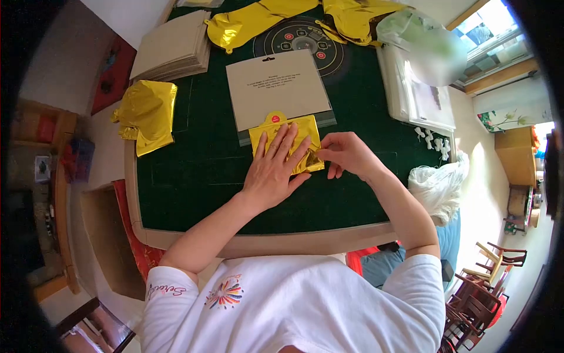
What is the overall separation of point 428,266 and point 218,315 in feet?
1.062

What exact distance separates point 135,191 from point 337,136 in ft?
1.540

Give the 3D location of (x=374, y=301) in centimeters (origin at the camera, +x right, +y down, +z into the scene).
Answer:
(12.8, 18.0, 18.4)

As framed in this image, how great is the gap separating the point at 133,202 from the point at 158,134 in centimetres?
18.9

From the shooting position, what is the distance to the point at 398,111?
0.326m

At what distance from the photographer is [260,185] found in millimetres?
303

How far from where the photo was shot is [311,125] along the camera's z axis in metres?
0.324

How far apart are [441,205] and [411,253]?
0.670ft

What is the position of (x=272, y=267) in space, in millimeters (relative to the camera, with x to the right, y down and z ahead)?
(-20, 160, 282)

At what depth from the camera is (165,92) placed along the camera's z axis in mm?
311

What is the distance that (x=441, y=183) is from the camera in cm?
30.3

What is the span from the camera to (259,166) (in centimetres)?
31.6

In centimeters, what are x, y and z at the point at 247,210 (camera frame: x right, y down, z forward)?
(-6.2, 6.1, 29.9)

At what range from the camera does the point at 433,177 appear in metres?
0.320

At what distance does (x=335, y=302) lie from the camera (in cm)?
19.9

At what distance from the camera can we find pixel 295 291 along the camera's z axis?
227 millimetres
